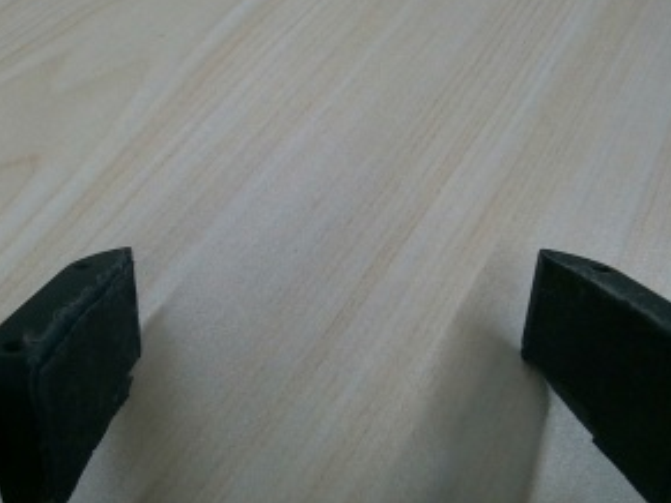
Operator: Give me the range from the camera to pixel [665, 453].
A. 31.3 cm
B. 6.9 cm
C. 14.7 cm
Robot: B
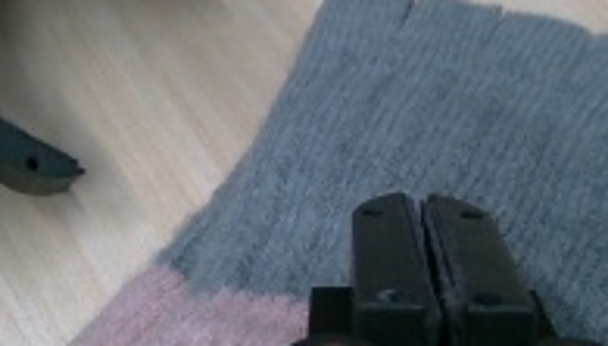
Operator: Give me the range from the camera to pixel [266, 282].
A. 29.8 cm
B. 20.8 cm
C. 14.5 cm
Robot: C
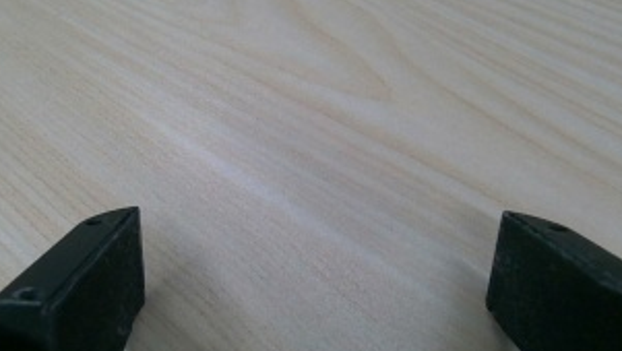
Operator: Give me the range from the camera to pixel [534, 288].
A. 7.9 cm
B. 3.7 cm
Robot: A
